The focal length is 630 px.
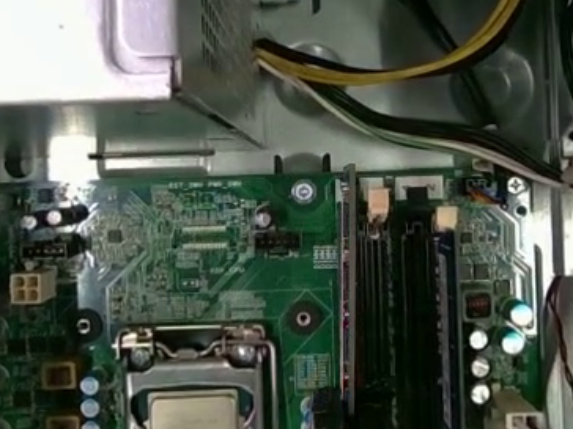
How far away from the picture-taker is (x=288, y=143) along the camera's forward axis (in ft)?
0.735

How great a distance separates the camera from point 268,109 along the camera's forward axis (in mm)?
224

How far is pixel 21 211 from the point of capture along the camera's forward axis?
0.217 m

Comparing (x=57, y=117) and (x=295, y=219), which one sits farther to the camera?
(x=295, y=219)

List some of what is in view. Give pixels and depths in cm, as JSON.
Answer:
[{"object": "blue strip", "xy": [447, 321], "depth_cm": 19.9}]

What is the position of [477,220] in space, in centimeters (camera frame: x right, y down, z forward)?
(6.6, 0.2, 21.4)

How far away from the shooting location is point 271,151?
0.224 metres

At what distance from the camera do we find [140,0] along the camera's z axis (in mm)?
71

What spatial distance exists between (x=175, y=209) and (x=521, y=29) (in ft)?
0.460

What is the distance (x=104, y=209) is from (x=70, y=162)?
0.023m

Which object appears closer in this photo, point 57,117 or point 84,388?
point 57,117

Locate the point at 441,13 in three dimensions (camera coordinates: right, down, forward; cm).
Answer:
(5.6, -7.3, 22.0)

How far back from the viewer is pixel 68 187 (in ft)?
0.712

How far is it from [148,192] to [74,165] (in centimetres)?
3.0

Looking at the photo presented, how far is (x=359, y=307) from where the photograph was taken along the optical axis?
20.9 centimetres

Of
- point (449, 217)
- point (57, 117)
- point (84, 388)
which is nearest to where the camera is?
point (57, 117)

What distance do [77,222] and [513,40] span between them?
0.168 metres

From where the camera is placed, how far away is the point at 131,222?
8.55 inches
